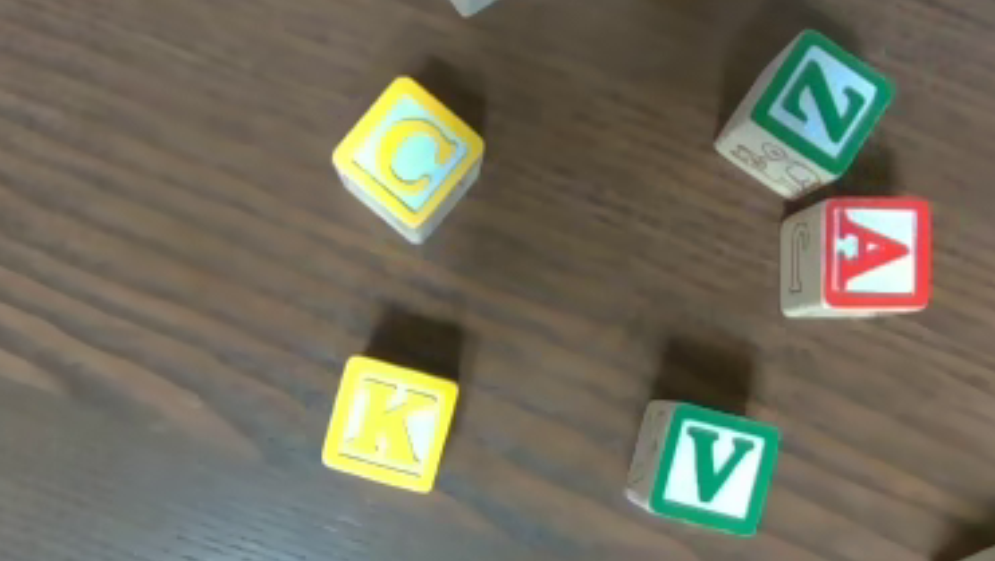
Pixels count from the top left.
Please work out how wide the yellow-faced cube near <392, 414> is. That'd be about 1.2 inches.
